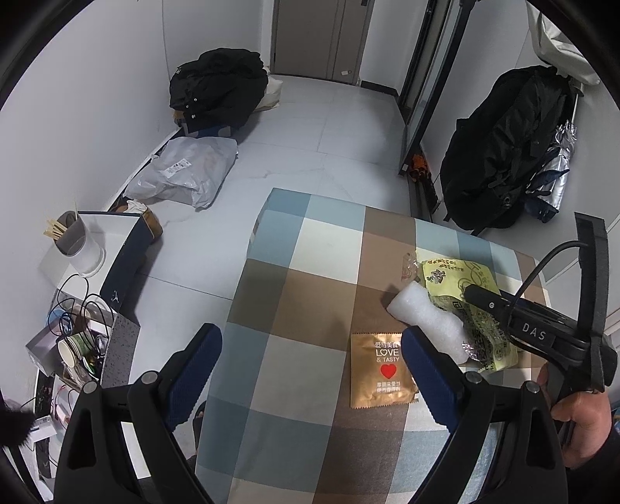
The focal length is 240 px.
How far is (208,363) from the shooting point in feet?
0.302

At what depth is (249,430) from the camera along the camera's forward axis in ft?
0.470

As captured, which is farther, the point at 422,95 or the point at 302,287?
the point at 422,95

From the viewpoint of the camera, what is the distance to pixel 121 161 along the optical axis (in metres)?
0.659

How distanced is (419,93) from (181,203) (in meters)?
1.395

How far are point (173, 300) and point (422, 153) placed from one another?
4.080ft

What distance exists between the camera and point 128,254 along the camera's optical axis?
46.9cm

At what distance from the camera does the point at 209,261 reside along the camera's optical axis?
685mm

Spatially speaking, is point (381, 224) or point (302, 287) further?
point (381, 224)

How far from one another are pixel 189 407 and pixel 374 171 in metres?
1.101

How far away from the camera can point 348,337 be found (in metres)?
0.190

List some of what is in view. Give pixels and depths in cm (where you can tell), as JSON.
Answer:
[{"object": "cloth", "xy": [310, 252], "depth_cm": 22.7}, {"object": "grey parcel bag", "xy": [186, 175], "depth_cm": 69.2}, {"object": "foam", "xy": [422, 318], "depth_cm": 18.1}, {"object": "black backpack", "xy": [504, 147]}]

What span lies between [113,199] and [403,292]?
1007mm

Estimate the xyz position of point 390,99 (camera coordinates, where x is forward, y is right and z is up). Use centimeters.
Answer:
(165.0, 71.9, 145.3)

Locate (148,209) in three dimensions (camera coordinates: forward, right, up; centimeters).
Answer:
(63.6, -52.3, 17.8)

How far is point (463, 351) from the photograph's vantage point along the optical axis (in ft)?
0.547

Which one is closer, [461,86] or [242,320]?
[242,320]

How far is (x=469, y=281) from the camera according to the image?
0.205 metres
